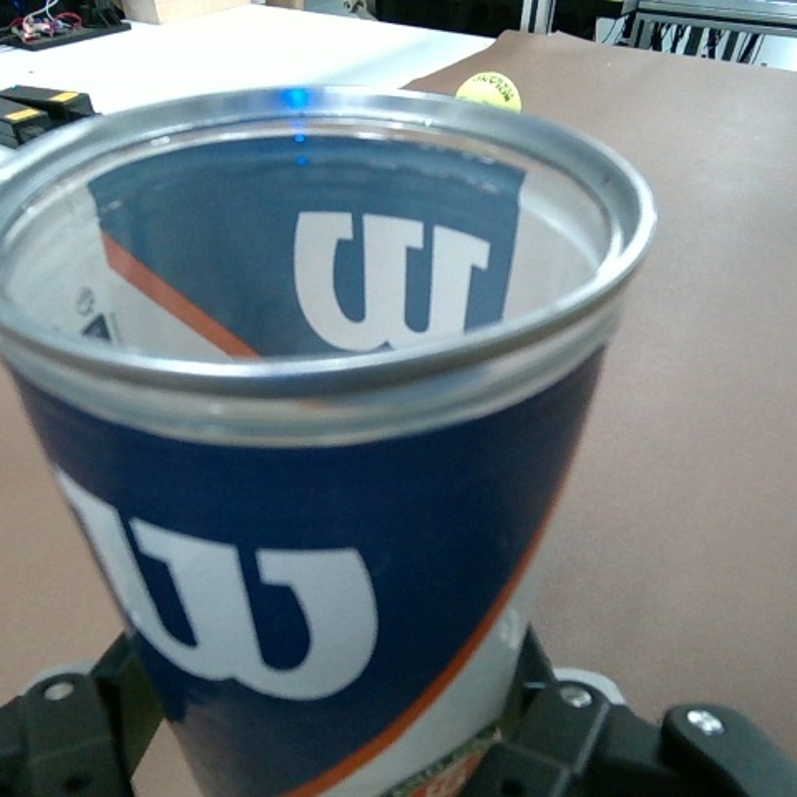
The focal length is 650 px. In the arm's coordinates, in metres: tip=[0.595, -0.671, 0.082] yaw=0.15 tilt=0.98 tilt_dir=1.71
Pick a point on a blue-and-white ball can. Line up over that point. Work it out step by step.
Blue-and-white ball can: pixel (322, 498)
Where the gripper would land: (345, 779)
Offset right in the image ≈ 0.004 m
Offset up in the image ≈ -0.037 m (as if seen from straight overhead; perspective puts the point's pixel above the landing spot)
Image right, in the arm's axes = (cos(yaw), sin(yaw)) = (cos(0.15), sin(0.15)) = (0.989, 0.149)
Image up, in the arm's axes = (-sin(yaw), cos(yaw)) = (-0.149, 0.989)
Move = offset right × image right + offset up × image up = 0.004 × (0.989, 0.149) + (-0.037) × (-0.149, 0.989) = (0.009, -0.036) m
Goal = tip + move = (0.595, -0.671) + (0.009, -0.036) = (0.604, -0.707) m
Length of the move = √(0.009² + (-0.036)²) = 0.037 m
Lined up before the move (within 0.02 m)? 0.037 ≥ 0.02, so no
